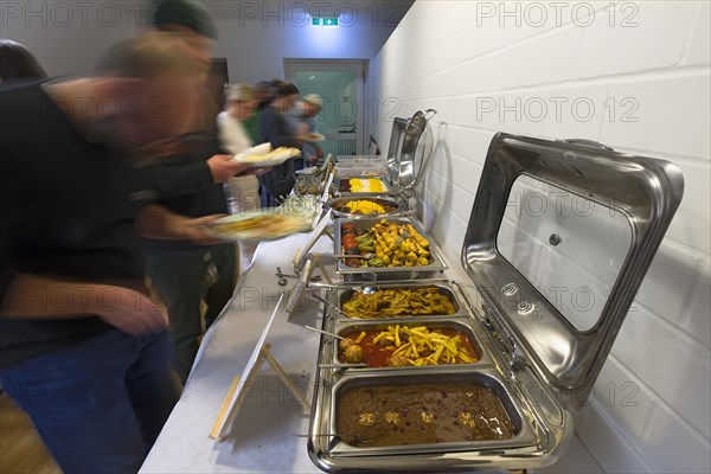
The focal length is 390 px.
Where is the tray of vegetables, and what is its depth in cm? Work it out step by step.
Pixel: (384, 249)
Opposite edges: (334, 244), (440, 256)
Size in the image = √((440 − 334)² + (256 − 244)²) = 107 px
Actual size ≈ 32.1 cm
Distance = focal length × actual size ÷ size in the image = 390 × 32.1 ÷ 107 = 117.0 cm
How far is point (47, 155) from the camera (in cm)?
70.5
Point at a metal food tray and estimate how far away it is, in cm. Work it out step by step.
Pixel: (412, 453)
Opposite edges: (311, 429), (533, 422)
Size in the image = √((533 − 311)² + (429 − 422)²) = 222 px
Actual size ≈ 34.1 cm
Distance = focal length × actual size ÷ size in the image = 390 × 34.1 ÷ 222 = 59.9 cm
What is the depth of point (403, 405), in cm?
69.9
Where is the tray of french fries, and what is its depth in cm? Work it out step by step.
Pixel: (402, 326)
Opposite edges: (324, 321), (475, 331)
Size in the image = √((475 − 324)² + (331 − 321)²) = 151 px
Actual size ≈ 33.8 cm
Distance = focal length × actual size ÷ size in the image = 390 × 33.8 ÷ 151 = 87.3 cm
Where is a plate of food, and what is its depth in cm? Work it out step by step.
Pixel: (258, 225)
Opposite edges: (207, 229), (312, 222)
Size in the image = √((312 − 207)² + (229 − 222)²) = 105 px
Actual size ≈ 26.6 cm
Distance = focal length × actual size ÷ size in the image = 390 × 26.6 ÷ 105 = 98.8 cm
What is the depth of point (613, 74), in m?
0.60
